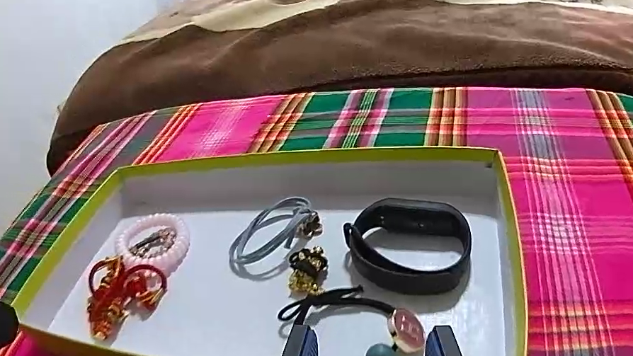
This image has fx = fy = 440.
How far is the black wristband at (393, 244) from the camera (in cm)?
23.2
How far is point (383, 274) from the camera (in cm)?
20.9
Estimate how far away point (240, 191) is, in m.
0.28
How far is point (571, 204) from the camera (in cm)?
24.5
